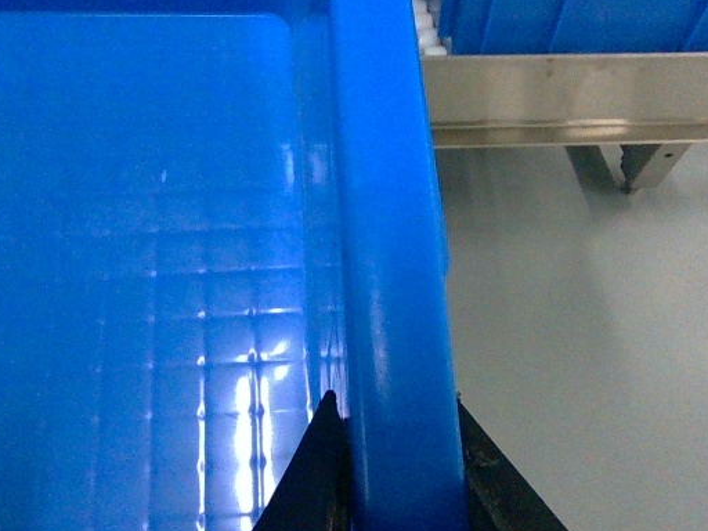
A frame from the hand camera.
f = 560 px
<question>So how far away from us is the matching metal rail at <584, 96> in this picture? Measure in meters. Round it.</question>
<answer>About 0.57 meters.</answer>
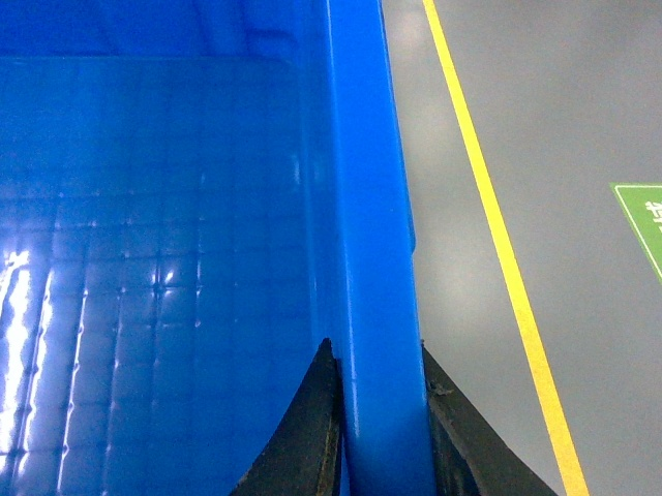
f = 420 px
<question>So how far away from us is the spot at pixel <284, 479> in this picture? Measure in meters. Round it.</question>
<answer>About 0.06 meters.</answer>
